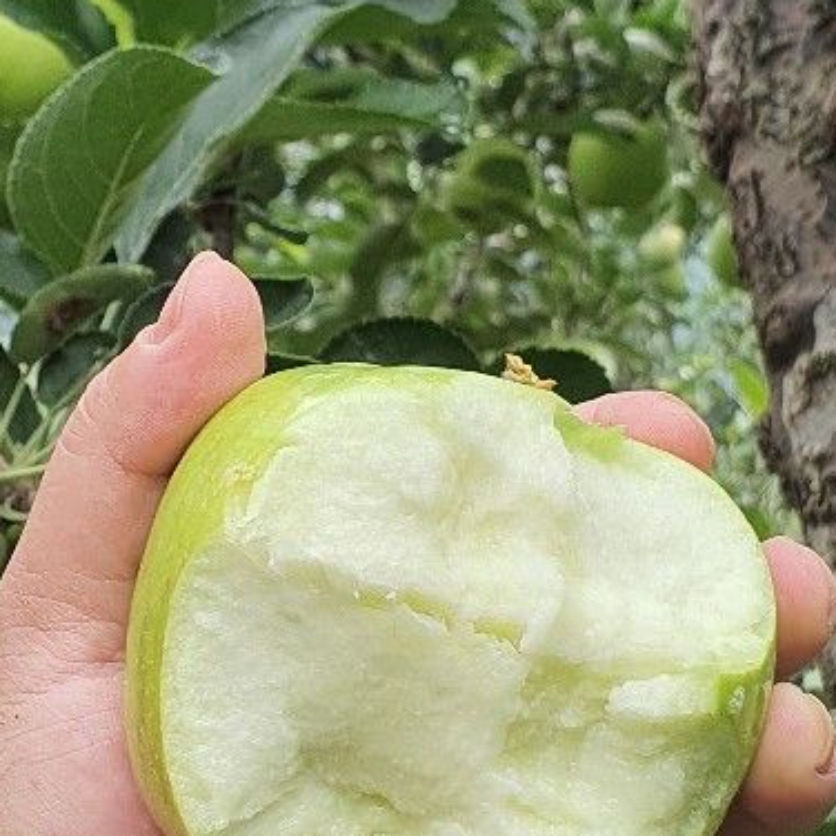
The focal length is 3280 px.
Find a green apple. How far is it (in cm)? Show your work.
Position in the image: (443, 659)
Opposite edges: (145, 554), (745, 765)
Apparent size = sqrt((745 - 145)^2 + (765 - 554)^2) = 636 px
Physical size: about 7.8 cm
Depth = focal length * physical size / apparent size = 3280 * 7.8 / 636 = 40.2 cm
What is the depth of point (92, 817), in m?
0.413
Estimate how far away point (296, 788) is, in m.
0.400
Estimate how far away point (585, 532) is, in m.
0.415
